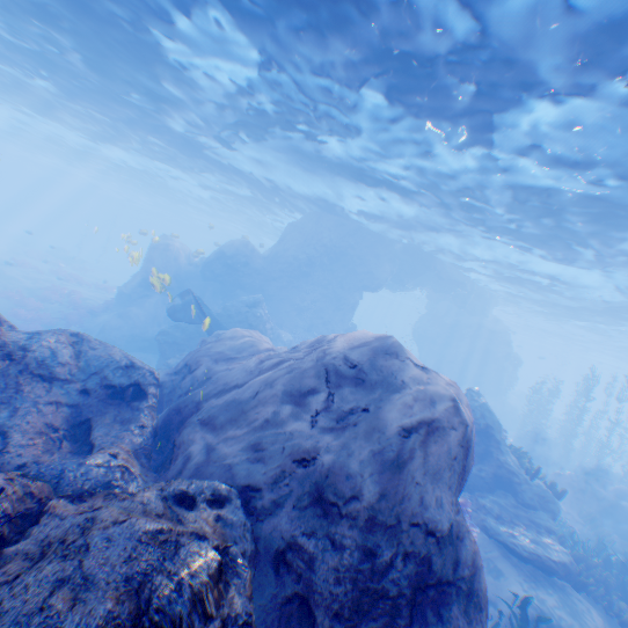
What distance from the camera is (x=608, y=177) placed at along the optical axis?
11.8 m

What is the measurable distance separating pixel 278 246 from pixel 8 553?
26260mm

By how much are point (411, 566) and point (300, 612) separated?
3.92 feet

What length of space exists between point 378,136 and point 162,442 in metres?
12.9

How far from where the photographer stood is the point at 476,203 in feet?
56.3

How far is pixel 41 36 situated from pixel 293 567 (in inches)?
877

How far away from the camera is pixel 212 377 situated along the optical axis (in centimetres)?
861

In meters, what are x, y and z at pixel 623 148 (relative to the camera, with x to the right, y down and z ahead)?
(8.54, -4.56, 10.22)

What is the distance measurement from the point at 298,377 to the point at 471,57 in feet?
29.0

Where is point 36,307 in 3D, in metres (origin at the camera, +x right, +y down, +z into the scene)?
(-19.15, -0.47, 25.43)

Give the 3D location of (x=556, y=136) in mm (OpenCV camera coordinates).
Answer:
(6985, -5134, 10660)

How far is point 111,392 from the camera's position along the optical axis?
6.85 meters

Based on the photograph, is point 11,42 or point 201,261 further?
point 201,261

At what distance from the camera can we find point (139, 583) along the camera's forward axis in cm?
250

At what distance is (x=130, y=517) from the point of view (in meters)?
3.17

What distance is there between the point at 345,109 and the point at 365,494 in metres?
13.0

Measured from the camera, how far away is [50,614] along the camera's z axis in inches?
87.0

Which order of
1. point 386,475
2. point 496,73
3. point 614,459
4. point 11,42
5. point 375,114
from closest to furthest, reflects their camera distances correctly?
point 386,475 < point 496,73 < point 375,114 < point 11,42 < point 614,459

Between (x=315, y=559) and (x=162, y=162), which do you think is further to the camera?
(x=162, y=162)

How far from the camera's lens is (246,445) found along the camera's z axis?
4987mm

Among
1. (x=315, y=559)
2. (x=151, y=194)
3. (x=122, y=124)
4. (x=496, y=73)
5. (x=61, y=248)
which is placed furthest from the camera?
(x=151, y=194)

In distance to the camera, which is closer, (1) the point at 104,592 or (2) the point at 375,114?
(1) the point at 104,592

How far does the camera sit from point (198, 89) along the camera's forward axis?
15650 millimetres
